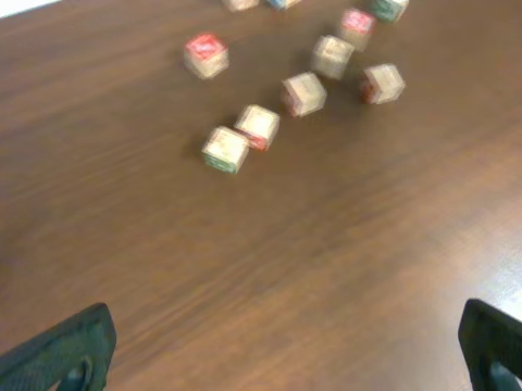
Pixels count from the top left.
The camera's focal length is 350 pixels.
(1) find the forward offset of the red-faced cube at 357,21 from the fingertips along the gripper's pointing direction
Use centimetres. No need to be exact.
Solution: 40 centimetres.
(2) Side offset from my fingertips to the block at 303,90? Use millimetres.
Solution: Right by 16 millimetres.
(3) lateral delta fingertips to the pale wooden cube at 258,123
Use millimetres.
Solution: Left by 31 millimetres.
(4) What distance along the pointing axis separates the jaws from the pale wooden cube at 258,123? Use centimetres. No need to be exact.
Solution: 28 centimetres.
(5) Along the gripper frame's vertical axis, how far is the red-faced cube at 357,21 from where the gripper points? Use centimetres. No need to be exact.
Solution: Up by 8 centimetres.
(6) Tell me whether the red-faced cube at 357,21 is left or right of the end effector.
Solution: Right.
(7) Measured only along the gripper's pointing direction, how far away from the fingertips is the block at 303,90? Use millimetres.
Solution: 318 millimetres.
